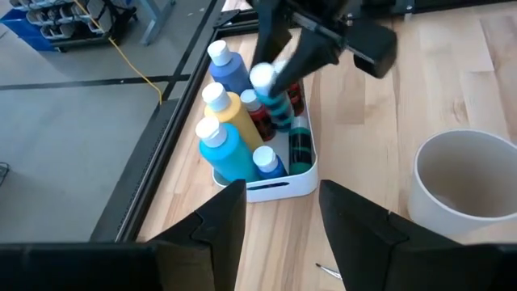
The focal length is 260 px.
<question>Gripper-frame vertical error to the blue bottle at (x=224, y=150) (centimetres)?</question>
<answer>5 centimetres down</answer>
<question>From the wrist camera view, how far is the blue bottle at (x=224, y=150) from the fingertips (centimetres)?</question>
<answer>18 centimetres</answer>
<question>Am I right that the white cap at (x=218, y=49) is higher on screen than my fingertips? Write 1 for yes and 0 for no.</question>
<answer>1</answer>
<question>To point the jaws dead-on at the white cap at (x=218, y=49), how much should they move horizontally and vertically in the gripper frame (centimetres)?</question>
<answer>7 centimetres to the left and 6 centimetres up</answer>
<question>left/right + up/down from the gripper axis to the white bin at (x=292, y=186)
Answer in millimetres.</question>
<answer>30 millimetres to the right and 108 millimetres down</answer>
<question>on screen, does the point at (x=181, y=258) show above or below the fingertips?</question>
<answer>below</answer>
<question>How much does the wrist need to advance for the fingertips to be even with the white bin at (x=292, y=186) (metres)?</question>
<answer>0.21 metres</answer>
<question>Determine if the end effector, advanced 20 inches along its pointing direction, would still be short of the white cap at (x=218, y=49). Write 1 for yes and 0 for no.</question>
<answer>0</answer>
